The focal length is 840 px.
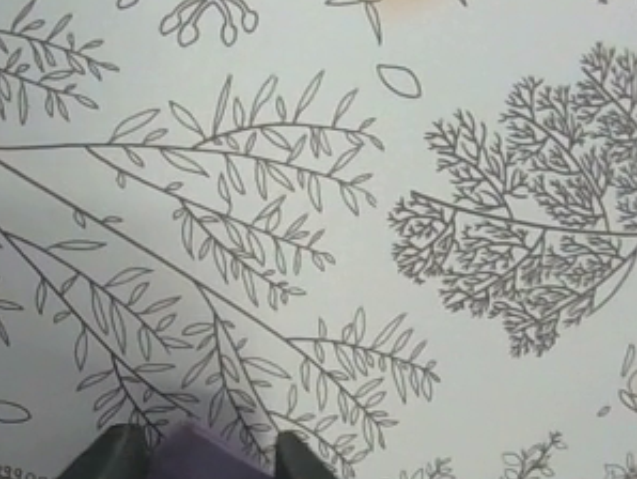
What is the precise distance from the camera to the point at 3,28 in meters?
0.13

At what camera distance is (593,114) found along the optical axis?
0.17 metres

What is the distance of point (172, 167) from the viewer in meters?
0.14

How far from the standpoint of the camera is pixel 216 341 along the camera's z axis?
148 millimetres

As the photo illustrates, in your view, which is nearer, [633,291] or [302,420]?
[302,420]

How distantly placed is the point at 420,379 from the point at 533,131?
51 mm

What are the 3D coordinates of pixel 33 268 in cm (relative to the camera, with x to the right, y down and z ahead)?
(-4.7, 0.5, 13.5)

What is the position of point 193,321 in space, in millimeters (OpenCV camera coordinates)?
(-22, 14, 146)

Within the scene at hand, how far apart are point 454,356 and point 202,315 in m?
0.05

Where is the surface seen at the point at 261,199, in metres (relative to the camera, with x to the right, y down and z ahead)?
(-0.010, -0.007, 0.148)

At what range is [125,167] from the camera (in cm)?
13.8

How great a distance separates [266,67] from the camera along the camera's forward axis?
144 mm

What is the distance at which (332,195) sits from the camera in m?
0.15

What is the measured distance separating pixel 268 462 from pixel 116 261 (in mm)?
49

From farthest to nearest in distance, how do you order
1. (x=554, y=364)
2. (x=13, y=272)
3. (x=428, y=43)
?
(x=554, y=364)
(x=428, y=43)
(x=13, y=272)

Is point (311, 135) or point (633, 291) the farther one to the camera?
point (633, 291)

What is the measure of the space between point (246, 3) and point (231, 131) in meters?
0.02

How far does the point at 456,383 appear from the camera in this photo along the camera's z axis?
16.8cm

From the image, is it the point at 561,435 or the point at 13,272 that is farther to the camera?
the point at 561,435

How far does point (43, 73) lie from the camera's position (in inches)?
5.17

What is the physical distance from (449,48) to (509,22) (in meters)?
0.01

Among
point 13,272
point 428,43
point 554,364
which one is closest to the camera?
point 13,272

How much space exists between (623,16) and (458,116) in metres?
0.04
